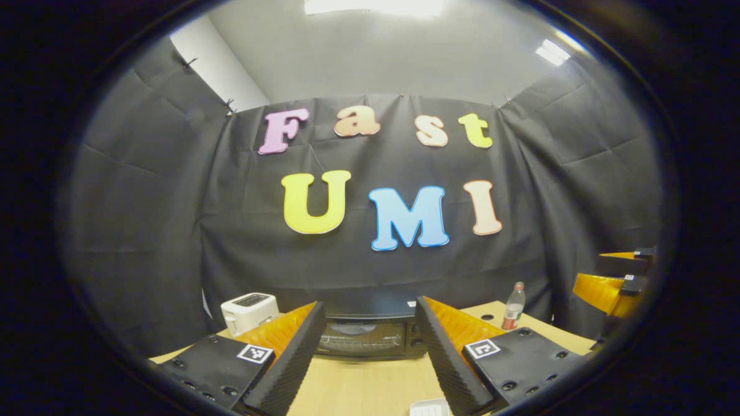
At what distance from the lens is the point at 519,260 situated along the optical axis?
80.8cm

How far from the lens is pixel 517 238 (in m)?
0.85

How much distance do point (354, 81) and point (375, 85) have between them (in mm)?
283

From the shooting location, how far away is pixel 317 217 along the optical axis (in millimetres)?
932

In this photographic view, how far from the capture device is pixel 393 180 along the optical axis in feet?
3.26

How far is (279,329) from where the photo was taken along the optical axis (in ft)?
0.29

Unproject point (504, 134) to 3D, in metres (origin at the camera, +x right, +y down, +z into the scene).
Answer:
(0.964, -0.599, 1.089)

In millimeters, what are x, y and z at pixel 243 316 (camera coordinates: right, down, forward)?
(-405, 394, 454)

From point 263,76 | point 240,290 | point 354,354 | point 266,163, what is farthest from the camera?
point 263,76

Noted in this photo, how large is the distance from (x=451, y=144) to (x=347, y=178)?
66.2cm

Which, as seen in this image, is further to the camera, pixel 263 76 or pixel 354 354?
pixel 263 76

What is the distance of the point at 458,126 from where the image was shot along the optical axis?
1.12 meters

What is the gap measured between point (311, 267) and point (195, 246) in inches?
25.91

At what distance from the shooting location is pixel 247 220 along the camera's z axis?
894mm

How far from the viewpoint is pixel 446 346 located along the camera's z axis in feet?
0.23

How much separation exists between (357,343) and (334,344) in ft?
0.23

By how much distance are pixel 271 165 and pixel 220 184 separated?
34.3 centimetres

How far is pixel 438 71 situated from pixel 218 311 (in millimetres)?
3178

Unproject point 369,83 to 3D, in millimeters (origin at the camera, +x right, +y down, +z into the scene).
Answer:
(4, -1808, 2076)

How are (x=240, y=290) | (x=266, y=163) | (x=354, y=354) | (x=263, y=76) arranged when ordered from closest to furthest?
(x=354, y=354), (x=240, y=290), (x=266, y=163), (x=263, y=76)

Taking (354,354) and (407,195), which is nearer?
(354,354)

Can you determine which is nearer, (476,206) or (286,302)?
(286,302)

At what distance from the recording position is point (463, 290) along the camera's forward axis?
0.80 meters
